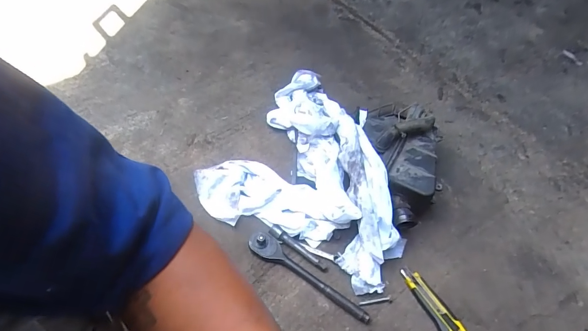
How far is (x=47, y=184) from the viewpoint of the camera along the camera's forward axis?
0.574 ft

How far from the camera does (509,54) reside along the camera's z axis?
100.8cm

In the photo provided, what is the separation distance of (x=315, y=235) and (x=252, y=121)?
0.32 metres

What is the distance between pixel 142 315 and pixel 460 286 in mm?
588

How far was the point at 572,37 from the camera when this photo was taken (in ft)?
3.50

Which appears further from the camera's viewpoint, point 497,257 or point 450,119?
point 450,119

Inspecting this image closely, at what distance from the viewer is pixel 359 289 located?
61.2cm

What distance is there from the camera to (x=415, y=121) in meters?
0.69

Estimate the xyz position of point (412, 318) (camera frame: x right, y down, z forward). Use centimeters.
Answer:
(20.5, 26.4, 60.1)

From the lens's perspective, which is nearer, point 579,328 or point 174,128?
point 579,328

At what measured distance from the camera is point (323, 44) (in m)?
1.02

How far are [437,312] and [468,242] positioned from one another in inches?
6.76

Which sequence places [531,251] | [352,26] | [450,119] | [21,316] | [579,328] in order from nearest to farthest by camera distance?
[21,316], [579,328], [531,251], [450,119], [352,26]

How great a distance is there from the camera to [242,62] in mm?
934

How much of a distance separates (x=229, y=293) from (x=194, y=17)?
1.02 meters

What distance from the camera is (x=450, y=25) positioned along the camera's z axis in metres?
1.08

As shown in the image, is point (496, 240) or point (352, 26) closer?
point (496, 240)

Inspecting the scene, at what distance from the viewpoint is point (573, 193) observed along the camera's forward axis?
30.34 inches

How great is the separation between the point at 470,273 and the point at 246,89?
0.64 metres

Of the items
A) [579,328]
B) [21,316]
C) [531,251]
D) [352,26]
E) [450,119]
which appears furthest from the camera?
[352,26]

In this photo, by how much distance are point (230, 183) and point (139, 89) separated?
0.37m

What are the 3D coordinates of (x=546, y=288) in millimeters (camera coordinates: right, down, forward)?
(471, 230, 649)

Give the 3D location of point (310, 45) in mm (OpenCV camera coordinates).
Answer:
(46, -340, 988)
